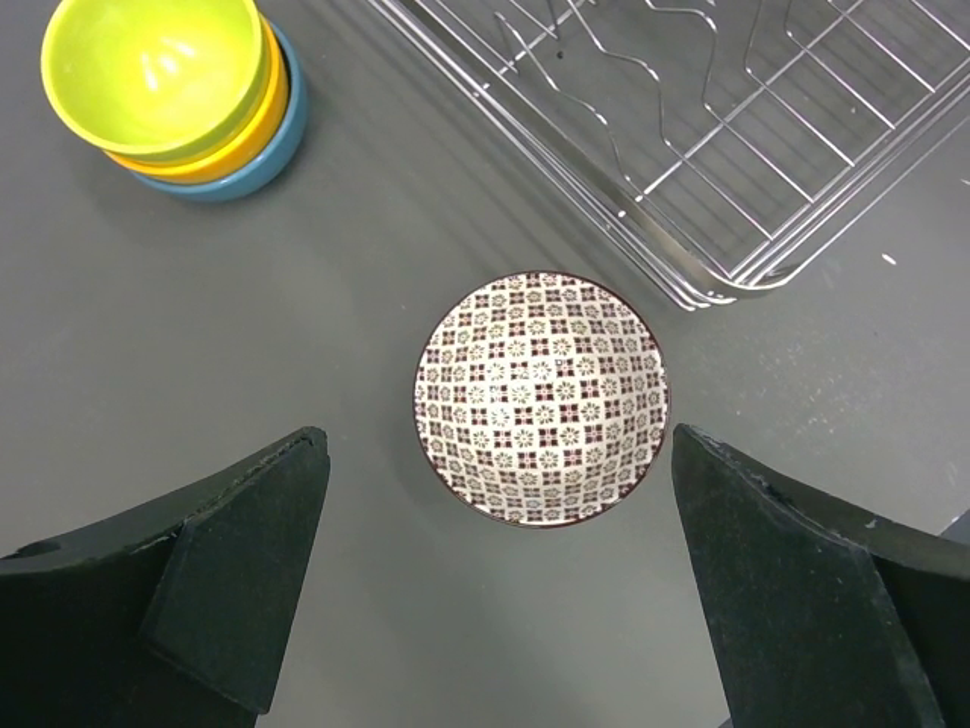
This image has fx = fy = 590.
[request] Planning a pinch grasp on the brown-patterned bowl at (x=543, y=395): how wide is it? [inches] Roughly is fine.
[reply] About 4 inches
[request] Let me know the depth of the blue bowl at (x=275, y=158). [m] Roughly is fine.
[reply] About 0.33 metres
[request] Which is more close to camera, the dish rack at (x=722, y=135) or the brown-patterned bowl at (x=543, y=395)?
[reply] The brown-patterned bowl
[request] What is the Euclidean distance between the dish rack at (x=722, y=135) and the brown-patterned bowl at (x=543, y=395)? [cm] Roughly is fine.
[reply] About 20 centimetres
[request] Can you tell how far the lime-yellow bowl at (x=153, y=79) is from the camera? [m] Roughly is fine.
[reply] About 0.32 metres
